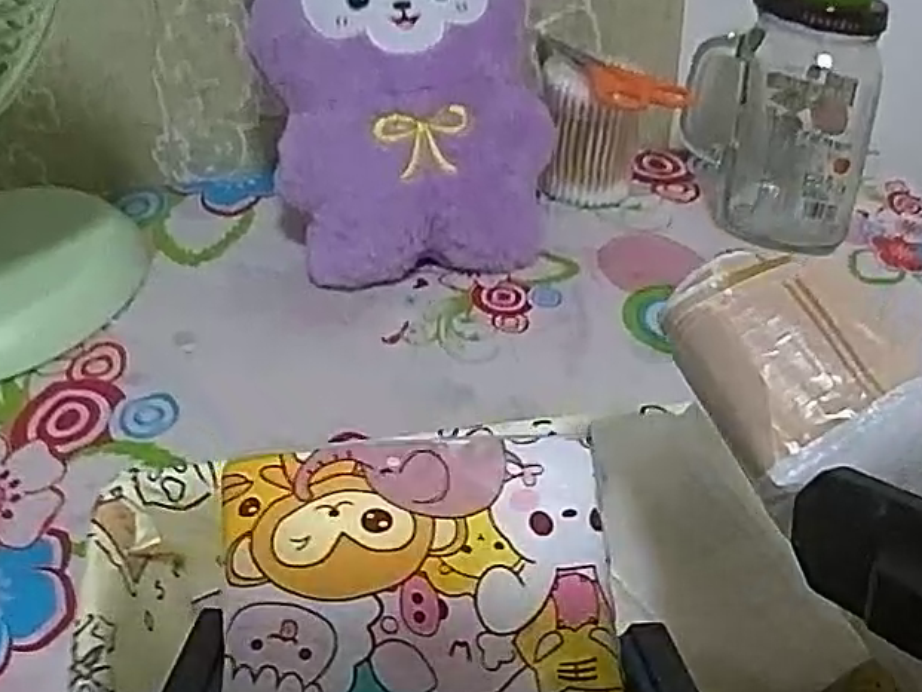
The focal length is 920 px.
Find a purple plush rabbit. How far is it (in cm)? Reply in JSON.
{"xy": [406, 91], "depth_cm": 40.6}
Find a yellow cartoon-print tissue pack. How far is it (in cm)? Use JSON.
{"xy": [413, 640], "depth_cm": 10.4}
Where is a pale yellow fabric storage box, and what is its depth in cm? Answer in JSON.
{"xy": [146, 551], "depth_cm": 20.1}
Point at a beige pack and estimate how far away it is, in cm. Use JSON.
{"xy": [799, 343], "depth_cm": 13.6}
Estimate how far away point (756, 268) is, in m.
0.143
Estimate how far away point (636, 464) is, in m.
0.198
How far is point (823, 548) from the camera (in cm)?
12.0
